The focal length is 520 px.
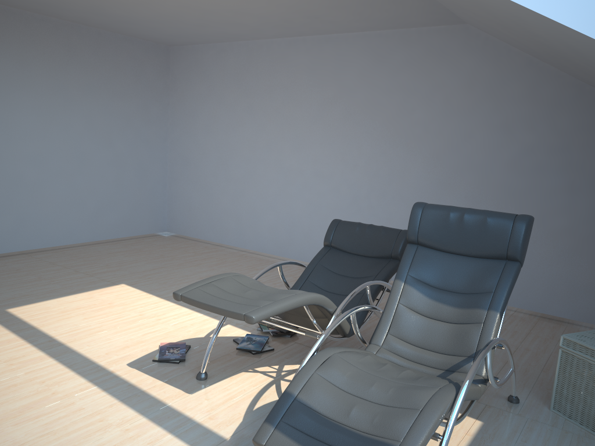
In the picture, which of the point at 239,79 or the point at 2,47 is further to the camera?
the point at 239,79

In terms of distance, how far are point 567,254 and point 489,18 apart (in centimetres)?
253

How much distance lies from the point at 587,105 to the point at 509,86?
2.45 ft

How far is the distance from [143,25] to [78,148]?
1.84m

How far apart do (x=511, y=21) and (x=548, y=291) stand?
9.79 ft

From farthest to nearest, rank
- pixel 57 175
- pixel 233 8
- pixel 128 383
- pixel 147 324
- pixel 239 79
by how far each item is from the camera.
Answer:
pixel 239 79 > pixel 57 175 > pixel 233 8 > pixel 147 324 > pixel 128 383

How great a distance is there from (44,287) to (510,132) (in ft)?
16.3

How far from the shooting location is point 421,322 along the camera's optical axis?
3098mm

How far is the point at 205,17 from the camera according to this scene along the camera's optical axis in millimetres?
5841

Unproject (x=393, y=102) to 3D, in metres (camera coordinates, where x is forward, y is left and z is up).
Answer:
(5.95, -1.11, 1.39)

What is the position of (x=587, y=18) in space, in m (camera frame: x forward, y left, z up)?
(2.32, -1.31, 0.92)

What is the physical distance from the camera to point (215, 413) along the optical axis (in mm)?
3016

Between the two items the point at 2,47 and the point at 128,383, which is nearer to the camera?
the point at 128,383

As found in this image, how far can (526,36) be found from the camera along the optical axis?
367 centimetres

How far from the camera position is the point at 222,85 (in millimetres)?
7399

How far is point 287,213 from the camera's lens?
22.8 ft

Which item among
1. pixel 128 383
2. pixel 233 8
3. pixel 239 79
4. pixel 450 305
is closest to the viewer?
pixel 450 305

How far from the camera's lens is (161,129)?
8.01 metres

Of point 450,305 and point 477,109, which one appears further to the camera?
point 477,109

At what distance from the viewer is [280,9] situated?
17.3ft

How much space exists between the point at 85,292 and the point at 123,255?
1.70 meters

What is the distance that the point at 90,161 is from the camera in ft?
23.2

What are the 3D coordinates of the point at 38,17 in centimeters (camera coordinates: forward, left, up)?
(623, 314, 249)
